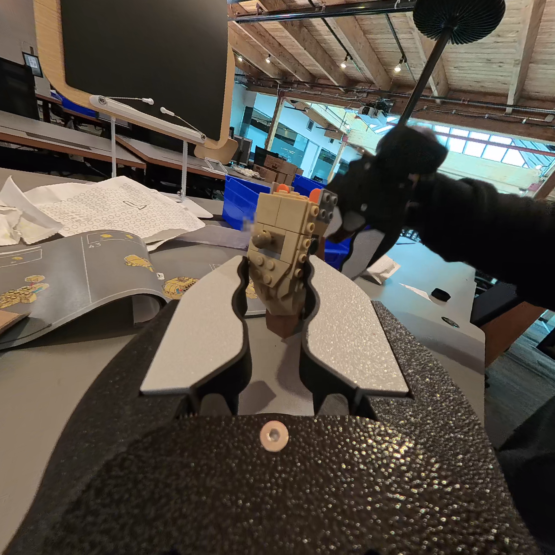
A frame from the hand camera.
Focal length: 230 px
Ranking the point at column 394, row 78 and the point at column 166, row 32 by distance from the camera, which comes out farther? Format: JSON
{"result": "point at column 394, row 78"}
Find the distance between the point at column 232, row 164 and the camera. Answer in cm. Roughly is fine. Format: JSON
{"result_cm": 267}
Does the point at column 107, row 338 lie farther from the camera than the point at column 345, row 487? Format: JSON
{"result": true}
